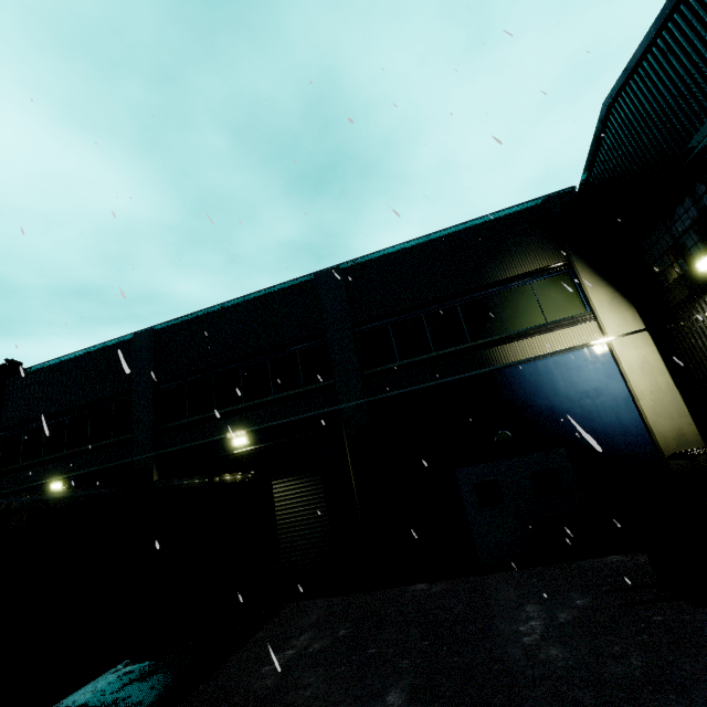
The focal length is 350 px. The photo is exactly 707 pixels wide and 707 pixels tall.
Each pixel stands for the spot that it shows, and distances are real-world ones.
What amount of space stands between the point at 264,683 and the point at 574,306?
1174 centimetres

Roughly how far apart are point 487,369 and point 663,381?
4318 mm

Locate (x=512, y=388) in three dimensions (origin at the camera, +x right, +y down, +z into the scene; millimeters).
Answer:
(4639, 1018, 10344)

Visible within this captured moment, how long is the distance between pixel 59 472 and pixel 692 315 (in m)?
20.9

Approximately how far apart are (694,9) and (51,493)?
43.7 ft

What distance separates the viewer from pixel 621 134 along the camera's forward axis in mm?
8945

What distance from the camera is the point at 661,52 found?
284 inches

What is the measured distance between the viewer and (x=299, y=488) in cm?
1145

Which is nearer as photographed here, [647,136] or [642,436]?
[647,136]

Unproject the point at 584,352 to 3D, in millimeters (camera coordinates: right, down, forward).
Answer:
(6613, -16, 10102)

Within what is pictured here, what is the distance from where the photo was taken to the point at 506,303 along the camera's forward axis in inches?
440

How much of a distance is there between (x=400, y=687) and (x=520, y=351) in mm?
8481

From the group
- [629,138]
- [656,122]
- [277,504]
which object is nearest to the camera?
[656,122]

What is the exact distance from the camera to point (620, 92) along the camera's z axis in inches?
337

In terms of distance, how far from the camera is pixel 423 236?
39.8ft

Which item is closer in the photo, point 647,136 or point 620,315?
point 647,136

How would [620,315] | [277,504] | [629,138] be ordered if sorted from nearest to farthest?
[629,138], [620,315], [277,504]

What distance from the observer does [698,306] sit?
8047mm

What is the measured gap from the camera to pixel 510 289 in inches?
443

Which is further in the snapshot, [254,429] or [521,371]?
[254,429]

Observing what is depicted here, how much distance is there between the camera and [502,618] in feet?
21.7

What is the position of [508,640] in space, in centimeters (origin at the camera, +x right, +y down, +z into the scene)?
(255, 472, 582)

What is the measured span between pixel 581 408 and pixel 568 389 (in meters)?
0.59
